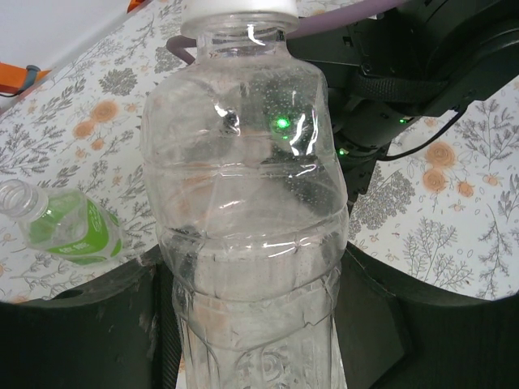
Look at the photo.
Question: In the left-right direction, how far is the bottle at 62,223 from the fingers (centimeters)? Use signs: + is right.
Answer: -17.9

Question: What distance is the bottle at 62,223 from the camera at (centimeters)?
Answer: 28.6

